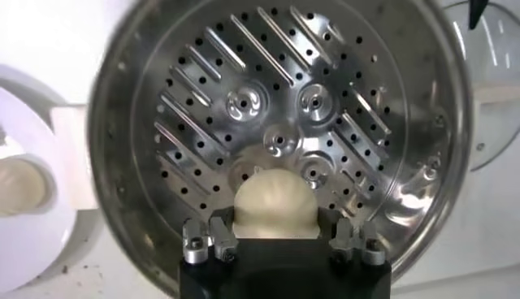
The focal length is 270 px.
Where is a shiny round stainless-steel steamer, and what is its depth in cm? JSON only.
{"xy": [314, 88], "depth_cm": 26.2}
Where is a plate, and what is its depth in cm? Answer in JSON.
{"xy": [35, 231], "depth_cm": 38.3}
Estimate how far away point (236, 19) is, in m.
0.24
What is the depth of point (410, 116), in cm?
27.4
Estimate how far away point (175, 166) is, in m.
0.26
